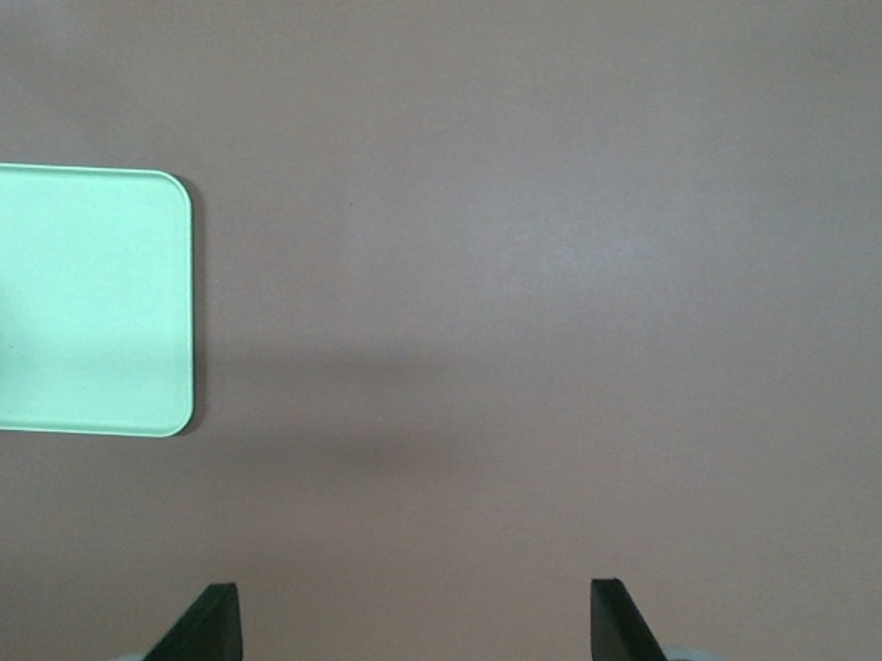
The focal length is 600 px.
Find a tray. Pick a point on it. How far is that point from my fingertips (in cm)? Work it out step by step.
Where the fingertips would meet: at (416, 589), depth ≈ 16.4 cm
Tray: at (73, 253), depth ≈ 59.0 cm
Forward = object depth − fingertip depth = 59.0 − 16.4 = 42.6 cm
Right of the fingertips ≈ -37.1 cm
Down from the fingertips ≈ -17.8 cm
Distance = √(forward² + right² + down²) = √(42.6² + (-37.1)² + (-17.8)²) = 59.2 cm
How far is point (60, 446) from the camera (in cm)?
62.2
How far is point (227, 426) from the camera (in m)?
0.617
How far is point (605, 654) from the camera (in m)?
0.136
